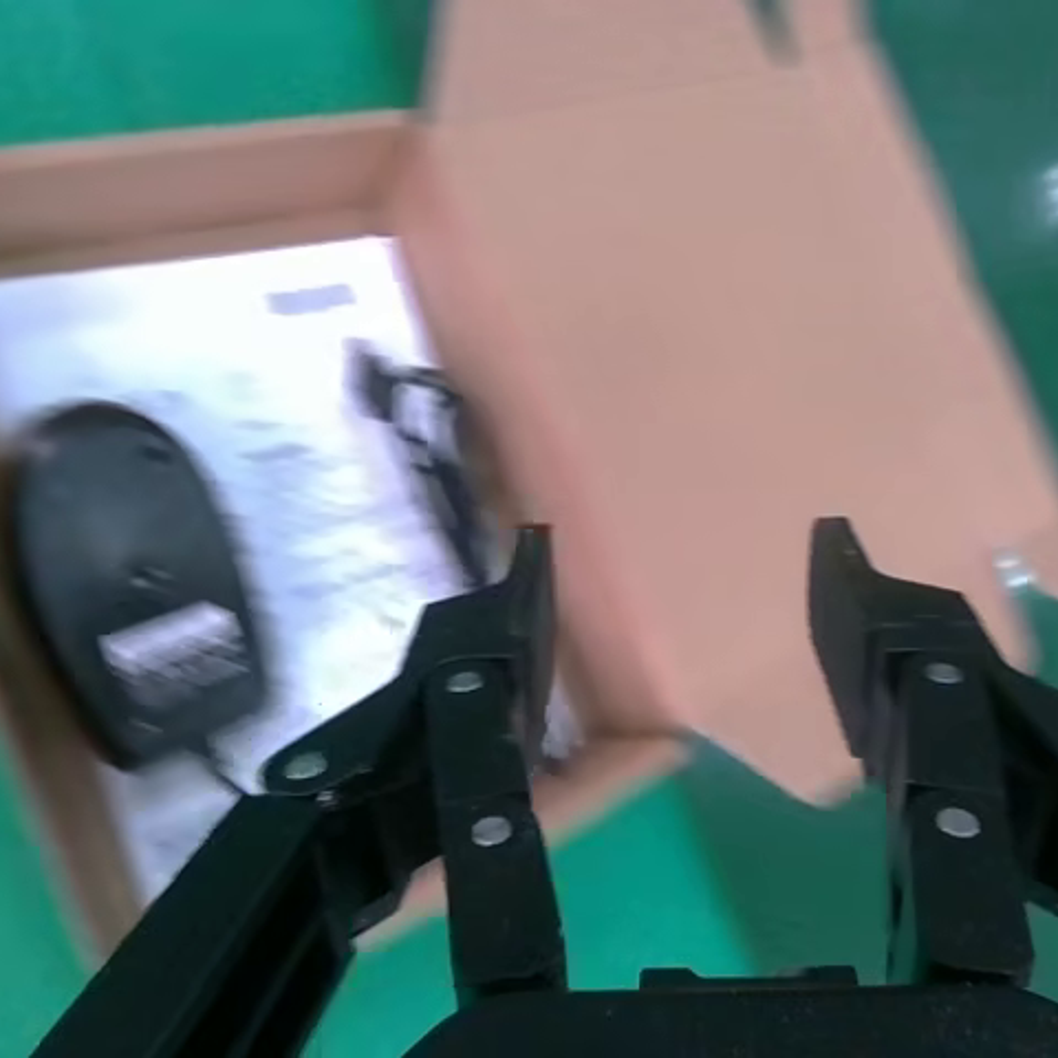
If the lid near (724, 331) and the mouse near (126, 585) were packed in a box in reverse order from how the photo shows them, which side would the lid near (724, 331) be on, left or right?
left
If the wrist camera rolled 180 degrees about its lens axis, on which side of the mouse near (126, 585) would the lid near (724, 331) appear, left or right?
left
